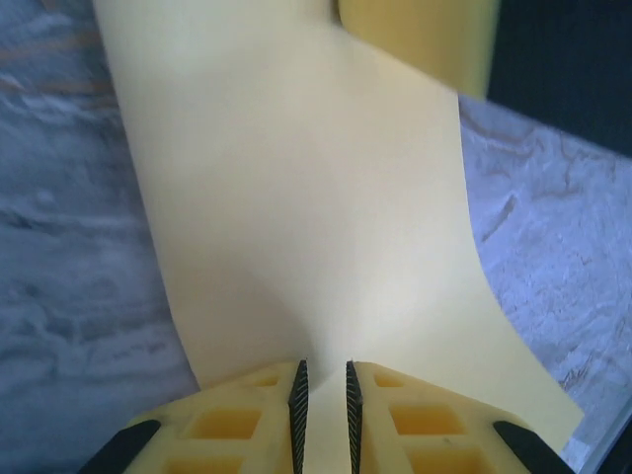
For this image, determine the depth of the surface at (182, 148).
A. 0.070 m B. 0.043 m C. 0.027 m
A
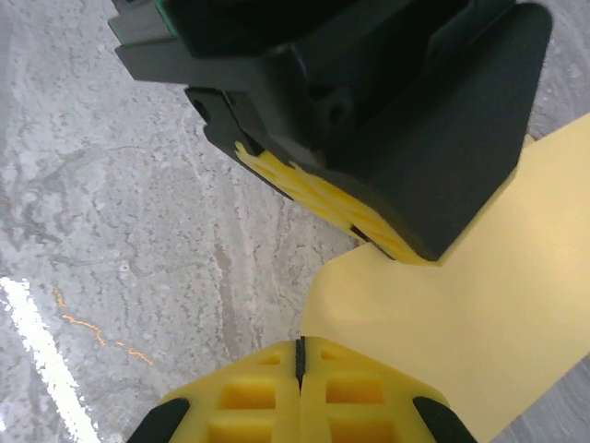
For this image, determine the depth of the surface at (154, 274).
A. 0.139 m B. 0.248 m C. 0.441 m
A
